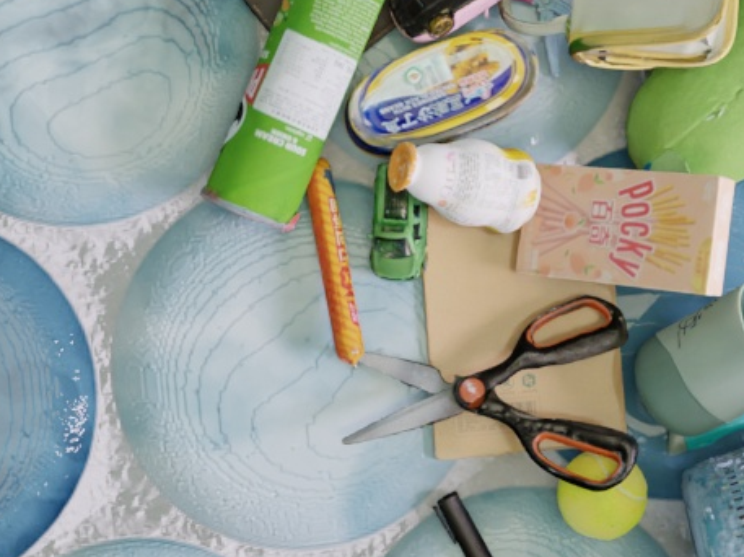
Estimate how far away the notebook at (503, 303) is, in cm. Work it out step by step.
Opposite edges: (442, 217), (444, 460)
True size ≈ 18.3 cm
Size in pixels = √((444 - 442)² + (460 - 217)²) = 243 px
Focal length ≈ 1490 px
Distance = focal length · true size / size in pixels = 1490 · 18.3 / 243 = 112.2 cm
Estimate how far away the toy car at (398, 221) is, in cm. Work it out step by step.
Opposite edges: (386, 162), (379, 277)
True size ≈ 8.5 cm
Size in pixels = √((386 - 379)² + (277 - 162)²) = 115 px
Distance = focal length · true size / size in pixels = 1490 · 8.5 / 115 = 110.1 cm
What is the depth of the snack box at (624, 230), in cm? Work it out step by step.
Opposite edges: (518, 233), (727, 255)
True size ≈ 15.1 cm
Size in pixels = √((727 - 518)² + (255 - 233)²) = 210 px
Distance = focal length · true size / size in pixels = 1490 · 15.1 / 210 = 107.1 cm
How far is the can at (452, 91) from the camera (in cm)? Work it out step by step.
Opposite edges: (346, 123), (533, 59)
True size ≈ 14.6 cm
Size in pixels = √((533 - 346)² + (123 - 59)²) = 198 px
Distance = focal length · true size / size in pixels = 1490 · 14.6 / 198 = 109.9 cm
